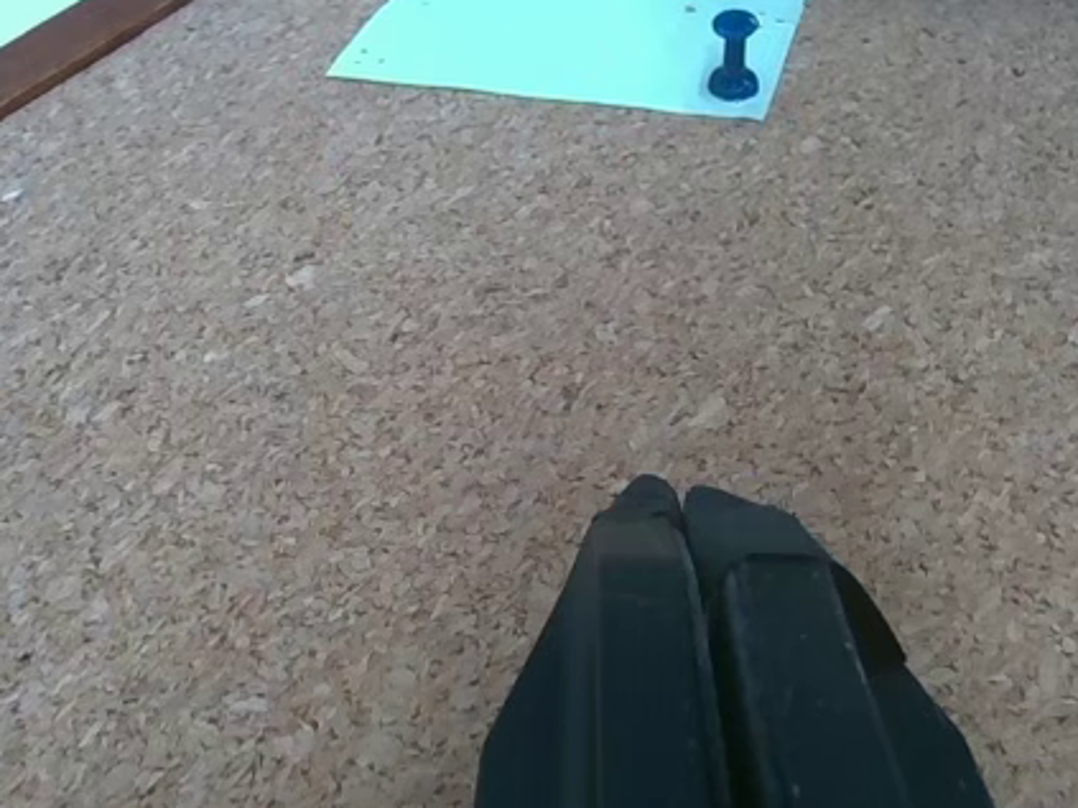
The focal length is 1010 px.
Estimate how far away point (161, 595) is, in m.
0.109
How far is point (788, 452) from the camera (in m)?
0.114
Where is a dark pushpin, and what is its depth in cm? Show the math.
Position in the image: (735, 80)
Opposite edges: (733, 11), (733, 100)
Size in pixels = 100 - 11 = 89 px
Actual size: about 1.3 cm
Distance = focal length * actual size / size in pixels = 1010 * 1.3 / 89 = 14.8 cm
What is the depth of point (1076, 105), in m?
0.147
